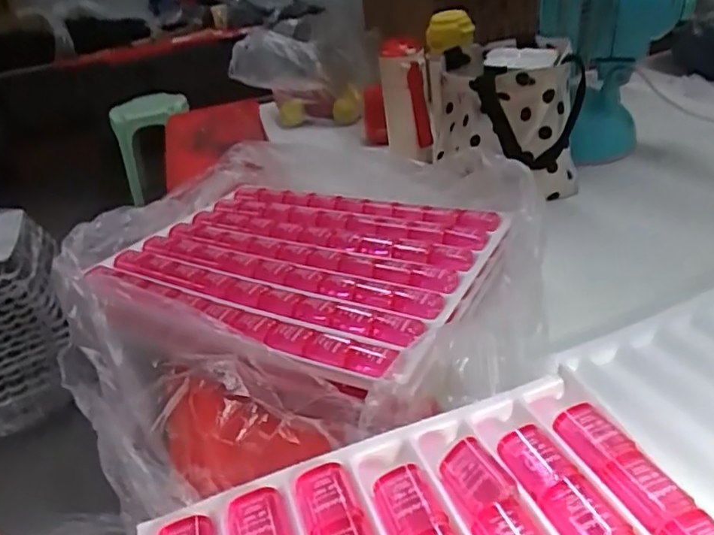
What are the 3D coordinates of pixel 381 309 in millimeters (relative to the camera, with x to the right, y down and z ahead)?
(22, 38, 531)

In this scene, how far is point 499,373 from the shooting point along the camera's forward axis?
0.505 m

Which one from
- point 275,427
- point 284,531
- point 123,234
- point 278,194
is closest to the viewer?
point 284,531

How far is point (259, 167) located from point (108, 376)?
39.1 centimetres

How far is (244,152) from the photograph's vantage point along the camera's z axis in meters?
0.859

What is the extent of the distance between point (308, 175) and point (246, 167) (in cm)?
11.3

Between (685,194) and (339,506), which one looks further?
(685,194)

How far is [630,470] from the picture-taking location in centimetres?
33.1

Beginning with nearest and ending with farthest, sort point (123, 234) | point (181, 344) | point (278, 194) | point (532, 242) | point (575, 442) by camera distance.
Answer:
1. point (575, 442)
2. point (532, 242)
3. point (181, 344)
4. point (123, 234)
5. point (278, 194)

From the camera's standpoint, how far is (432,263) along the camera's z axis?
606 millimetres

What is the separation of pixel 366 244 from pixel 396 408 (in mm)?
241

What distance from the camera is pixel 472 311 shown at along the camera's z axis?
0.569 meters

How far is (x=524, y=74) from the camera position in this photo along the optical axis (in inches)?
28.02

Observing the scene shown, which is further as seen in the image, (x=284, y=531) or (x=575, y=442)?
(x=575, y=442)

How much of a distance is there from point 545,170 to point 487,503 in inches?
20.74

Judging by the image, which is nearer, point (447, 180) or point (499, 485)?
point (499, 485)

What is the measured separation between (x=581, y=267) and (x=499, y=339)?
1.169 feet

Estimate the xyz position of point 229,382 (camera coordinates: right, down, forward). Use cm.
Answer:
(-10.2, 9.2, 46.8)

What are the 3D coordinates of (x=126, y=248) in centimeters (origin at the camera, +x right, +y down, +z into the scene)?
(-26.9, -2.2, 69.0)

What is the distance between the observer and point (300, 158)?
2.625ft

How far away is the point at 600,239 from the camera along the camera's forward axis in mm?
791

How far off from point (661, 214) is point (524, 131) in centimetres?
22.6

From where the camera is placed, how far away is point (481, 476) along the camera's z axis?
0.335 m
